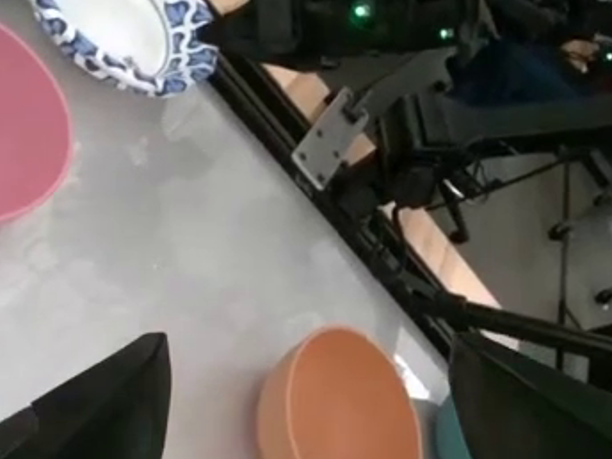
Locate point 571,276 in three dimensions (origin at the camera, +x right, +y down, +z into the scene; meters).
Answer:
(1.529, 0.278, 3.448)

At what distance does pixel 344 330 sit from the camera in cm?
47.7

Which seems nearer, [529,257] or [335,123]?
[335,123]

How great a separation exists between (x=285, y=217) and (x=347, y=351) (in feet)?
0.573

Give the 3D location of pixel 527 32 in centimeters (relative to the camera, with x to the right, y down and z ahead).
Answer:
(16.2, -14.4, 44.7)

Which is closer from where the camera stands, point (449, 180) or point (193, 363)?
point (193, 363)

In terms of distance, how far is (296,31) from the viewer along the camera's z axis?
41.8 centimetres

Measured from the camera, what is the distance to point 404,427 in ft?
1.602

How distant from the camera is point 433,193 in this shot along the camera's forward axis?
22.70 inches

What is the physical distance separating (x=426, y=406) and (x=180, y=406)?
333 mm

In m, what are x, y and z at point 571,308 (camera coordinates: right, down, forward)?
(1.449, 0.439, 3.258)

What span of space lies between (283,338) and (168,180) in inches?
6.99

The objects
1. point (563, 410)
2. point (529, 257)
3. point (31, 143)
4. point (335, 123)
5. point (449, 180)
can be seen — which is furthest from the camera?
point (529, 257)

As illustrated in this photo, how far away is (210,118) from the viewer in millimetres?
591

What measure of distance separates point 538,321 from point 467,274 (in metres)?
0.153

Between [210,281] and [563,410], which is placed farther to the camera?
[210,281]

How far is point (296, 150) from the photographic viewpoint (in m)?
0.619

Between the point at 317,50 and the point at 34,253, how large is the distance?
0.250 m

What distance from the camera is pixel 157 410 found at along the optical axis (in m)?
0.092

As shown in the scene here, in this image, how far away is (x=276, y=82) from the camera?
65.2 centimetres

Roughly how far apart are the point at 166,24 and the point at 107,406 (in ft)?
1.829

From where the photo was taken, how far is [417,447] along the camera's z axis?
1.567 feet

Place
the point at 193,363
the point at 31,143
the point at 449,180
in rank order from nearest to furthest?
the point at 31,143
the point at 193,363
the point at 449,180
